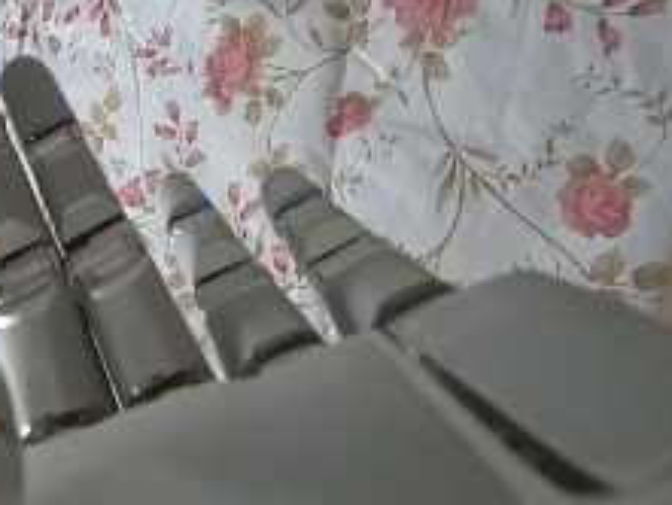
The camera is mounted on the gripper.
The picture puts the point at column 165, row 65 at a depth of 67.2 centimeters.
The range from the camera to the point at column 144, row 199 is 67.9 centimeters.
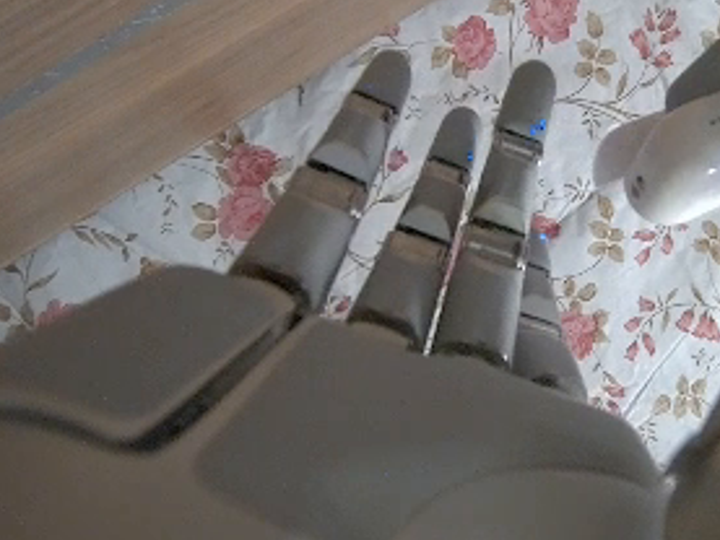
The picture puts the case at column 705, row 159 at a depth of 12.2 centimeters.
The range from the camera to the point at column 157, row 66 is 42.3 centimeters.
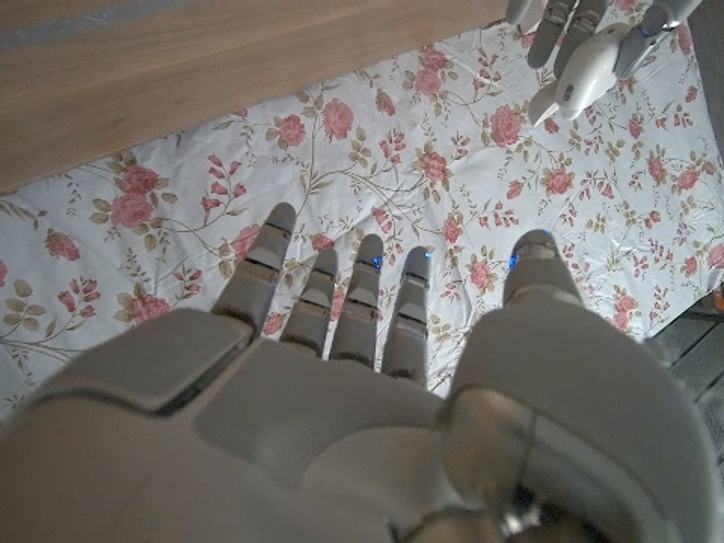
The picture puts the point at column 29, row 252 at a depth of 54.0 centimeters.
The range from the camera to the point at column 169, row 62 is 41.2 centimeters.
